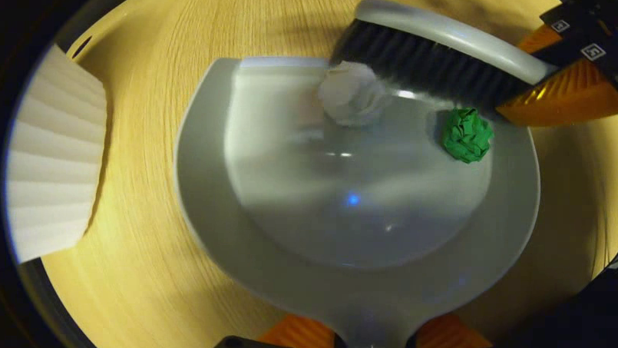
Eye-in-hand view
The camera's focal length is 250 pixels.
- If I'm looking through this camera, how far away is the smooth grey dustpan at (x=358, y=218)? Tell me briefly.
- The camera sees the smooth grey dustpan at (x=358, y=218) at a depth of 14.4 centimetres.
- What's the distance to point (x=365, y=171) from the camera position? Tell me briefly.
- The distance from the camera to point (x=365, y=171) is 14.7 centimetres.
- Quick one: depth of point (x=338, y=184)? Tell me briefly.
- Measured from the camera, point (x=338, y=184) is 14.8 centimetres away.
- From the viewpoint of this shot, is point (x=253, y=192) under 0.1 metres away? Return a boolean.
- false
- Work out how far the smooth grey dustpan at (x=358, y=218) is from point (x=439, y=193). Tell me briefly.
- The 3D distance between the smooth grey dustpan at (x=358, y=218) and point (x=439, y=193) comes to 5.5 centimetres.
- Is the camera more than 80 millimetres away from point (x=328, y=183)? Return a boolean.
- true
